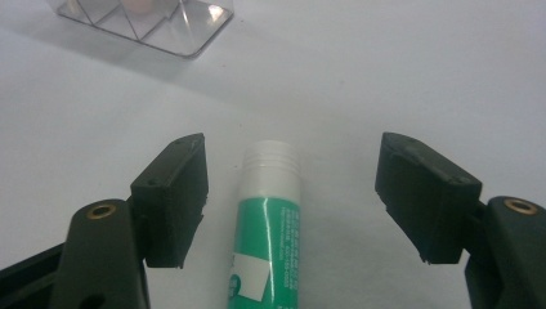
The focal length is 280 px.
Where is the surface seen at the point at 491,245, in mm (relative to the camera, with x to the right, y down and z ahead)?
(48, 20, 61)

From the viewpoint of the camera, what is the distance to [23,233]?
12.5 centimetres

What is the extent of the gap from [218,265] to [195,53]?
0.13 metres

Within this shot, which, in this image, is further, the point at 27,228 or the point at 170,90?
the point at 170,90

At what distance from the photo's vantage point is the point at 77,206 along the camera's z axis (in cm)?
13.1

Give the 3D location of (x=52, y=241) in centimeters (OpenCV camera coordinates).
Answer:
(-9.7, 3.9, 12.3)

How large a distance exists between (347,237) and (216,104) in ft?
0.33

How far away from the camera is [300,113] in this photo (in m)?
0.16

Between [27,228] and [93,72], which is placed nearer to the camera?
[27,228]

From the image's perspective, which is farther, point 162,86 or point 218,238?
point 162,86

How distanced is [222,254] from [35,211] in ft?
0.30

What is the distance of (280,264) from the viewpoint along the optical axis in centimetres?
9.4

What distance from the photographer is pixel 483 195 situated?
0.13m

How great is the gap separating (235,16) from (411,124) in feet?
0.47

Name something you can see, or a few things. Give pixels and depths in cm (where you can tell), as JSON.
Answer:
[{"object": "white table", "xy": [386, 77], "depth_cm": 17.1}, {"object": "clear plastic compartment organiser", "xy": [152, 22]}, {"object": "green-and-white plastic glue stick", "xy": [268, 237], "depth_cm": 9.7}]

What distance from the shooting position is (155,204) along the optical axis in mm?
69

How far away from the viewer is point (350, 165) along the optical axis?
0.14m

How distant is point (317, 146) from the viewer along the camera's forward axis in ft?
0.48
